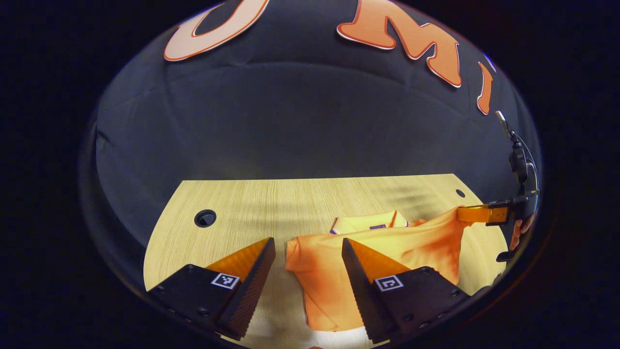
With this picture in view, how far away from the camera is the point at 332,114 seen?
0.289 metres

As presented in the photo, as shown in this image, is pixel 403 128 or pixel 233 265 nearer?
pixel 233 265

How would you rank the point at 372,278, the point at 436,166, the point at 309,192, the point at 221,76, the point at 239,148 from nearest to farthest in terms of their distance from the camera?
the point at 372,278 → the point at 221,76 → the point at 239,148 → the point at 309,192 → the point at 436,166

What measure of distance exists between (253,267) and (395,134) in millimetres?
408

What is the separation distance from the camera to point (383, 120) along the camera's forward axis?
0.305 m

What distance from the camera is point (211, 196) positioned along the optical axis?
331 millimetres

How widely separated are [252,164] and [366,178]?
0.318 meters

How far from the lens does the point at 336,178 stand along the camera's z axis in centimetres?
42.1

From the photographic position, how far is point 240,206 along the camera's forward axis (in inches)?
12.43

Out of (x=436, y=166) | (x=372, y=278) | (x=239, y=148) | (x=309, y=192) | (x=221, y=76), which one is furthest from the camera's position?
(x=436, y=166)

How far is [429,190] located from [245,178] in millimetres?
571

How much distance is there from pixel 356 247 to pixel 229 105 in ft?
1.081

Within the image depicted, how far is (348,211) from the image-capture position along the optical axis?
1.076 feet

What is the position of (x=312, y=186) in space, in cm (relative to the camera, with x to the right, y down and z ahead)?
(0.8, 2.0, 38.8)

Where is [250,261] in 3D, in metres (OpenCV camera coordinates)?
(-0.045, 0.071, 0.097)

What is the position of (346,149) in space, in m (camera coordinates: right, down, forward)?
(0.089, -0.082, 0.356)

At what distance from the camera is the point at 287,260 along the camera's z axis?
0.226 meters

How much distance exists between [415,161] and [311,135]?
1.142 ft

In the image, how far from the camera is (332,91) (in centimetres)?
25.2

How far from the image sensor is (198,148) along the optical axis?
0.963 ft

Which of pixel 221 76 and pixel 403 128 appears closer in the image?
pixel 221 76

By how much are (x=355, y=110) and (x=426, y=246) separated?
0.360 meters

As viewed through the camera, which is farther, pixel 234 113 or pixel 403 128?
pixel 403 128
